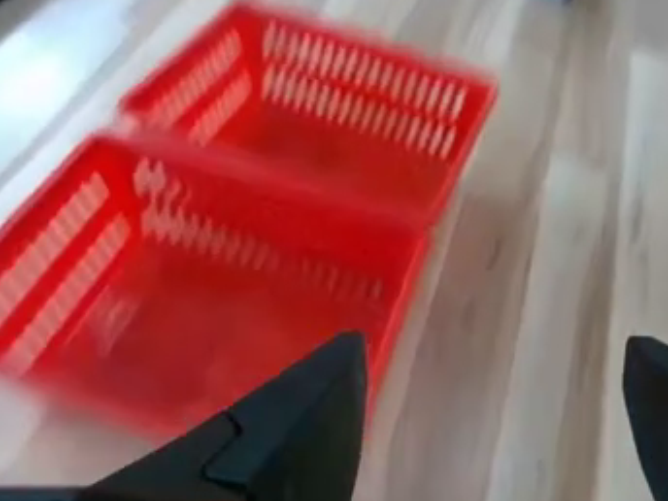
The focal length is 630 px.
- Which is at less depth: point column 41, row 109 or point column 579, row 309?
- Point column 579, row 309
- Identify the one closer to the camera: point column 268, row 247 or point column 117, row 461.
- Point column 117, row 461
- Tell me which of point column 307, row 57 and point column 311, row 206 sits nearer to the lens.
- Point column 311, row 206
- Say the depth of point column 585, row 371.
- 11.2in
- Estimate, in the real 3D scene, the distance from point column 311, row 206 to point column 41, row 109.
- 8.1in
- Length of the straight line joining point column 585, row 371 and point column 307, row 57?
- 9.0in
